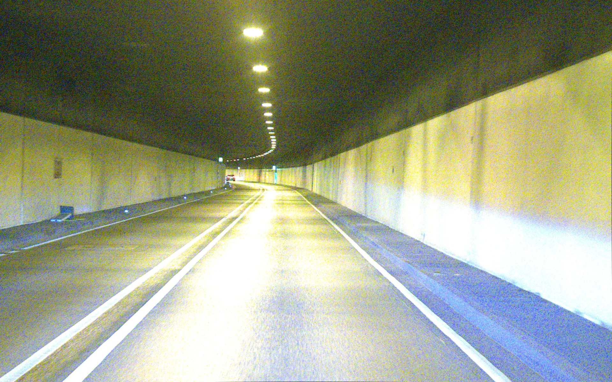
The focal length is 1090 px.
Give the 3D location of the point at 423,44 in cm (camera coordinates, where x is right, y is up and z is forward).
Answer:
(290, 345, 2655)

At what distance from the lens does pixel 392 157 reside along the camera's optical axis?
33519mm

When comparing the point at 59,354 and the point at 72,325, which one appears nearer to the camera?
the point at 59,354

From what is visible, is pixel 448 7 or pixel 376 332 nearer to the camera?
pixel 376 332

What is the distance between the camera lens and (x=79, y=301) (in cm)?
1362

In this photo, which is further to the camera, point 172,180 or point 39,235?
point 172,180

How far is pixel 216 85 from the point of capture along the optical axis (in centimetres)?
3979

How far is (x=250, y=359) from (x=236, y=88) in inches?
1253

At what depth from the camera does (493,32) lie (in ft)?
56.0

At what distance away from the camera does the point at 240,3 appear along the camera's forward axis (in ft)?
68.6

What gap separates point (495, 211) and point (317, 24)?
8.74 m

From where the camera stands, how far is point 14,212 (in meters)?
25.8

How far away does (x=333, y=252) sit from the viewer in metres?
23.2

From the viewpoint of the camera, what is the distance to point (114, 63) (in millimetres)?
32591

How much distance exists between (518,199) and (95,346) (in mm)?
6792

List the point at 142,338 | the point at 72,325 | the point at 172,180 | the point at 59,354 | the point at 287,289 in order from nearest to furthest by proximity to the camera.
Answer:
the point at 59,354 < the point at 142,338 < the point at 72,325 < the point at 287,289 < the point at 172,180

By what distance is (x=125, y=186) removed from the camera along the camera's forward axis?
140 ft

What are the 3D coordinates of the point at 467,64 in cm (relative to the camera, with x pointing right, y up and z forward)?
(294, 218, 1959)

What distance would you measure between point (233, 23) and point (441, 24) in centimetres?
449

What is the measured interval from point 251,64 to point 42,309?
2025 centimetres

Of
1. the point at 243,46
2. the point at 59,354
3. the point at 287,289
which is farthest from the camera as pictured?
the point at 243,46

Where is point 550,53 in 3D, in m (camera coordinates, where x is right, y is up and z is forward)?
(2.99, 1.62, 13.24)

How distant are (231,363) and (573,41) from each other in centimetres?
556
